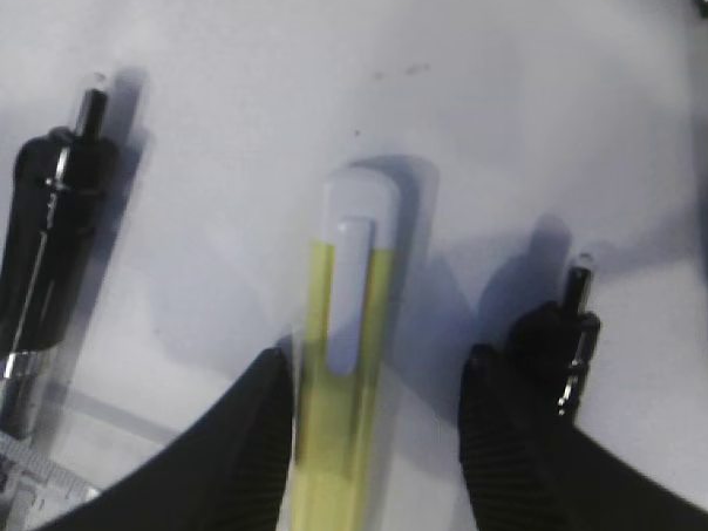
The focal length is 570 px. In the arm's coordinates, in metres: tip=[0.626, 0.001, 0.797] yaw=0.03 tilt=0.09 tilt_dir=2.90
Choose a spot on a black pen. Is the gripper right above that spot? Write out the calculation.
Black pen: pixel (63, 170)
Spot straight below the gripper: (372, 363)
Offset right in the picture: about -0.054 m
Offset up in the picture: about 0.043 m
Picture right, in the arm's axes = (cos(yaw), sin(yaw)) = (cos(0.03), sin(0.03)) = (1.000, 0.030)
Picture up, in the arm's axes = (-sin(yaw), cos(yaw)) = (-0.030, 1.000)
Move = offset right * picture right + offset up * picture up = -0.054 * (1.000, 0.030) + 0.043 * (-0.030, 1.000) = (-0.055, 0.041) m
Goal = tip + move = (0.626, 0.001) + (-0.055, 0.041) = (0.571, 0.042) m
Length of the move = sqrt((-0.055)^2 + 0.041^2) = 0.069 m
Lined up (within 0.02 m)? 0.069 >= 0.02, so no
